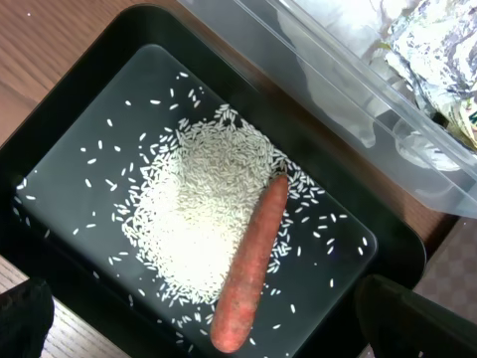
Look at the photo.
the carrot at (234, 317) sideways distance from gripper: Right 2.3 centimetres
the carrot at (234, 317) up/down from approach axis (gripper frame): Down 11.1 centimetres
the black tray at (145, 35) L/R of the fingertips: Left
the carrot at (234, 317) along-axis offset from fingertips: 8.7 centimetres
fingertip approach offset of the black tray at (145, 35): 18.4 centimetres
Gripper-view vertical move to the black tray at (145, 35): Up
